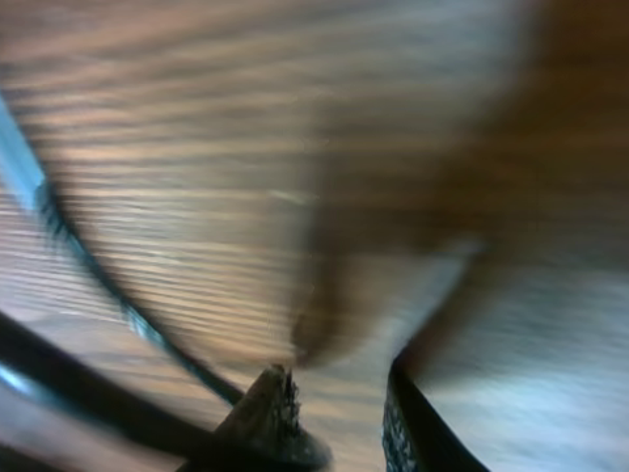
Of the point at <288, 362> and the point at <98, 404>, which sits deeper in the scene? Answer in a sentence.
The point at <98, 404> sits farther back.
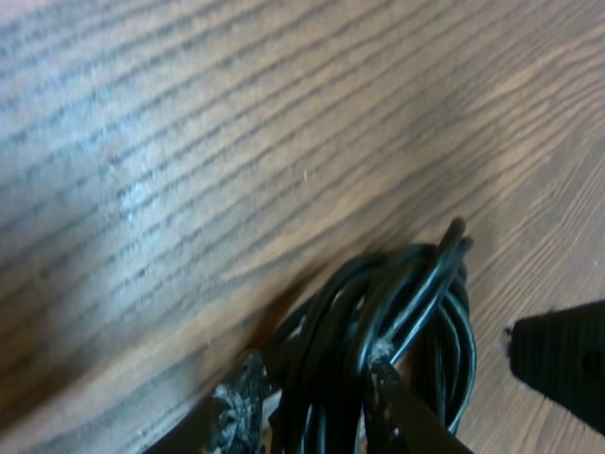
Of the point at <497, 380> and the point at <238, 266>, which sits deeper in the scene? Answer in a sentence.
The point at <497, 380> sits farther back.
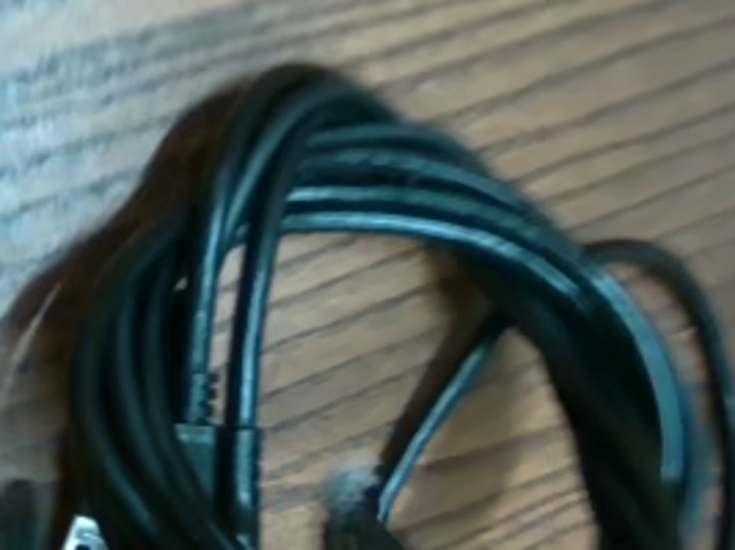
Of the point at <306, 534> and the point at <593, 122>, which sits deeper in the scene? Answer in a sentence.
The point at <593, 122> sits farther back.
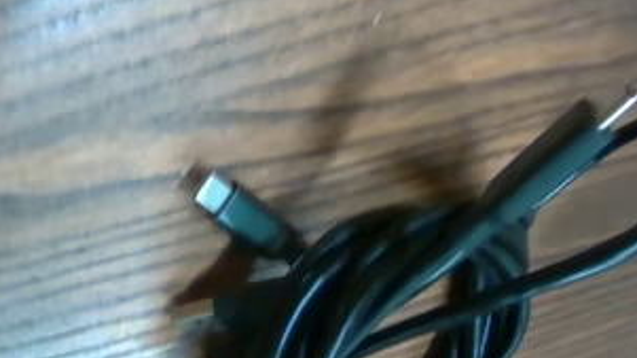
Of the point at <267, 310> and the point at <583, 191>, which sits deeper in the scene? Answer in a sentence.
The point at <583, 191> sits farther back.
